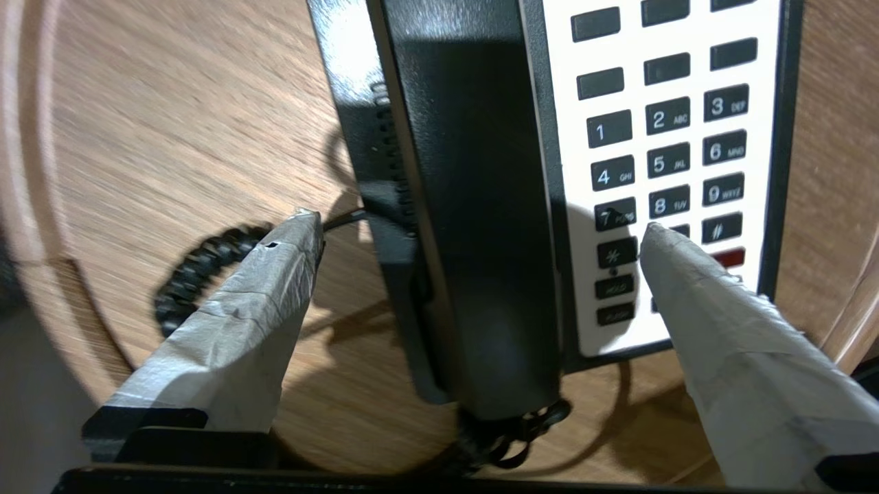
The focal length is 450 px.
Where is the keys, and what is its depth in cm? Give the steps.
Pixel: (663, 160)
Opposite edges: (647, 165), (689, 155)
Size in pixels = √((689 - 647)² + (165 - 155)²) = 43 px
Real size ≈ 1.6 cm
Distance = focal length × real size / size in pixels = 450 × 1.6 / 43 = 16.7 cm
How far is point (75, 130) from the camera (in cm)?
18.1
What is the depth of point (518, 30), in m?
0.121
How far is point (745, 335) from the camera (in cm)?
9.6
